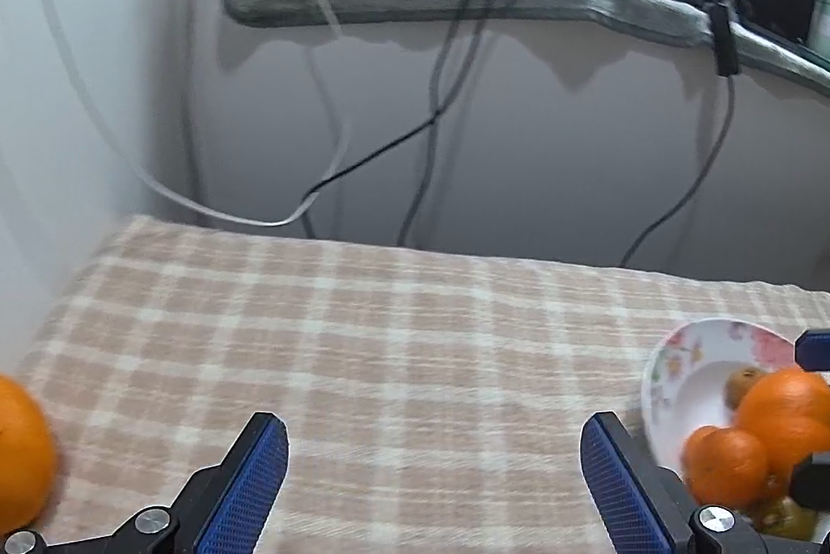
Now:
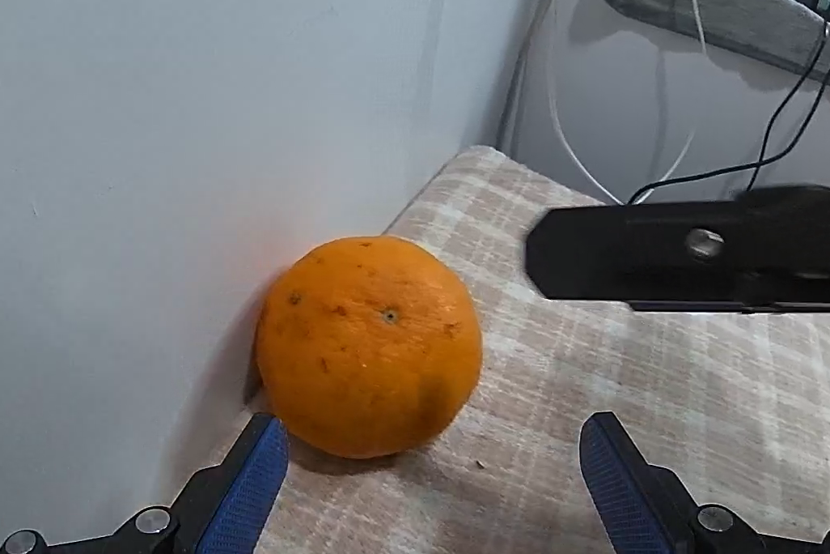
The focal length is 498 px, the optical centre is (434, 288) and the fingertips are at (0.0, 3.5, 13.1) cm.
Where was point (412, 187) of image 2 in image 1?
[57, 283]
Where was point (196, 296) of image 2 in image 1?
out of view
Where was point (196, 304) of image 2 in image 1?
out of view
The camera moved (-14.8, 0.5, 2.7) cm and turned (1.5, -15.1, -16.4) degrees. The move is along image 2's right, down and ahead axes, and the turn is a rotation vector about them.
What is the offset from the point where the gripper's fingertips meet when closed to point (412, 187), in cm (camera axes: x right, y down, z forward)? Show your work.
In image 1: (57, 283)
Lens distortion: too large to triangulate
Depth ≈ 26.6 cm
Right of the camera = (x − centre x) × depth / focal length = (412 − 434) × 26.6 / 498 = -1.2 cm
Down from the camera = (y − centre y) × depth / focal length = (187 − 288) × 26.6 / 498 = -5.4 cm
Offset = (right, down, depth) − fingertips = (-1.2, -5.4, 26.6) − (0.0, 3.5, 13.1) = (-1.2, -8.9, 13.5) cm
Between the fingers? no
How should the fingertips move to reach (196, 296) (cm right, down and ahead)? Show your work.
In image 1: out of view, so can't triangulate
Depth ≈ 11.7 cm
Right of the camera ≈ -6.1 cm
Down from the camera ≈ 0.2 cm
Offset = (right, down, depth) − fingertips = (-6.1, 0.2, 11.7) − (0.0, 3.5, 13.1) = (-6.1, -3.3, -1.4) cm
Between the fingers? no
